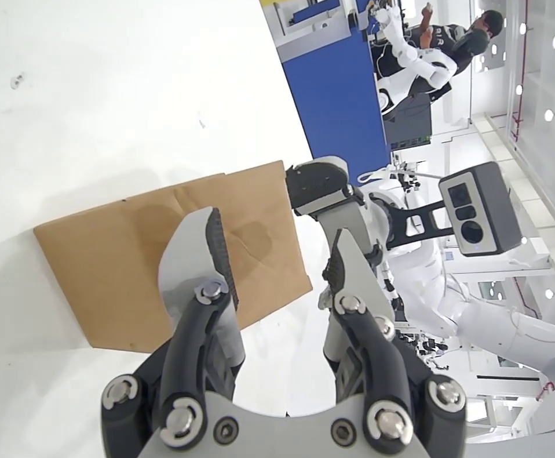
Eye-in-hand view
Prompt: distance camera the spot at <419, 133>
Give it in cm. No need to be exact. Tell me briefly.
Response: From where the picture was taken, the spot at <419, 133> is about 509 centimetres away.

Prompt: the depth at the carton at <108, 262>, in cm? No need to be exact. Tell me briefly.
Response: The carton at <108, 262> lies at roughly 14 centimetres from the camera.

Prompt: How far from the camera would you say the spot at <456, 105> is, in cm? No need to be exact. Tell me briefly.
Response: The distance from the camera to the spot at <456, 105> is 610 centimetres.

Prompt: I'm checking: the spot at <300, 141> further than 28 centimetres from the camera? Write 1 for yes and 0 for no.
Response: 1

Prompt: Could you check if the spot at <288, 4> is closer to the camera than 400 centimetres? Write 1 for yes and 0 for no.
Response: 1

